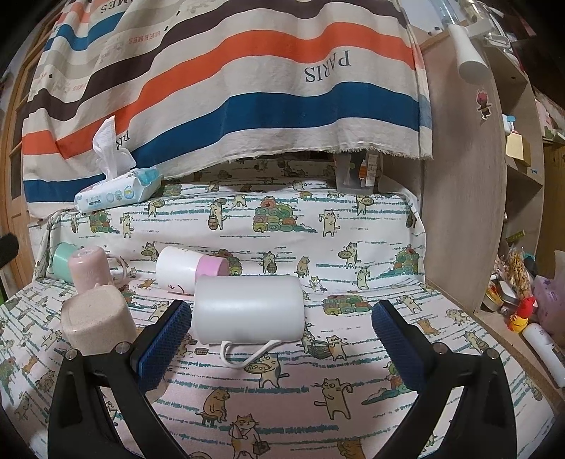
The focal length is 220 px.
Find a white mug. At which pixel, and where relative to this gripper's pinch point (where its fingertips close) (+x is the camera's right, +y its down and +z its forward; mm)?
(247, 311), offset (-35, 34, 73)

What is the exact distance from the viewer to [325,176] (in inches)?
19.70

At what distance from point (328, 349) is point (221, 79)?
454mm

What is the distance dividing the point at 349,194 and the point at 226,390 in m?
0.364

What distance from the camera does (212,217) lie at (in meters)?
0.365

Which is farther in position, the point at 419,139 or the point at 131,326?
the point at 419,139

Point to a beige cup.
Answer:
(95, 323)

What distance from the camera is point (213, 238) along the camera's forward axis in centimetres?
37.0

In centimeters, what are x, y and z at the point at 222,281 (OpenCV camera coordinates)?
(-6.3, 4.6, 22.0)

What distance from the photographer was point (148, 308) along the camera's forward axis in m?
0.285

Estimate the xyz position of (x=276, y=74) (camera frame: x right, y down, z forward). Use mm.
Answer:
(-11, -285, 298)

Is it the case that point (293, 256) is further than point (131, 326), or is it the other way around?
point (293, 256)

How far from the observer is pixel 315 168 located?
51.7cm

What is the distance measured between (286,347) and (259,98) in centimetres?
36.2

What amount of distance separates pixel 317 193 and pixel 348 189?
0.060 meters

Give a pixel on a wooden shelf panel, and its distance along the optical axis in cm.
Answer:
(459, 194), 27.6 cm

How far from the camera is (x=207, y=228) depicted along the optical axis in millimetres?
365

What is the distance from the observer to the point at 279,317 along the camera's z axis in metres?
0.205

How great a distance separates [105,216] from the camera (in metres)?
0.353

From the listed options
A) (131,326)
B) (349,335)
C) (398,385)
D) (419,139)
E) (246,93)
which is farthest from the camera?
(419,139)
